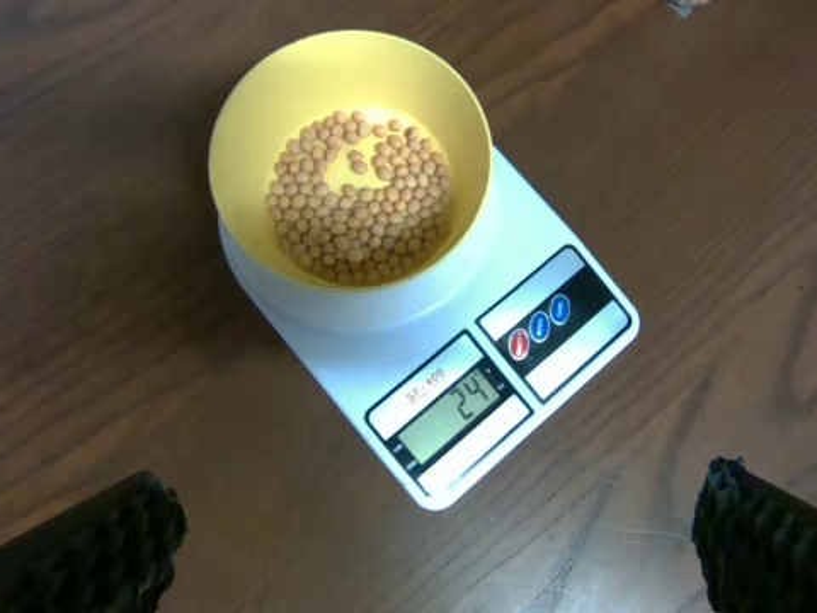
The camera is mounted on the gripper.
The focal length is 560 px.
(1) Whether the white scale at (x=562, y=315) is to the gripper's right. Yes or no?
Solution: yes
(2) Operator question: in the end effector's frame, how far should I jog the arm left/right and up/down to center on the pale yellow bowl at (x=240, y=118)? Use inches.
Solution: Move the gripper 3.4 in left and 1.6 in up.
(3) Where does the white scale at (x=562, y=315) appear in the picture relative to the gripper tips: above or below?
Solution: In the picture, the white scale at (x=562, y=315) is above the gripper tips.
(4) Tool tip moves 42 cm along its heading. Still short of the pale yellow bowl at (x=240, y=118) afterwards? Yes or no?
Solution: no
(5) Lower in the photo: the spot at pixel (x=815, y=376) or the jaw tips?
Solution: The jaw tips are lower in the photo.
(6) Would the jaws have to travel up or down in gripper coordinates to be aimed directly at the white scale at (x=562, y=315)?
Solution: To aim directly at the white scale at (x=562, y=315), the end effector must shift, in its own frame, down.
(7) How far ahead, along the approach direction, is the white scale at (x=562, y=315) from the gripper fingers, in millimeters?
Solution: Roughly 188 mm.
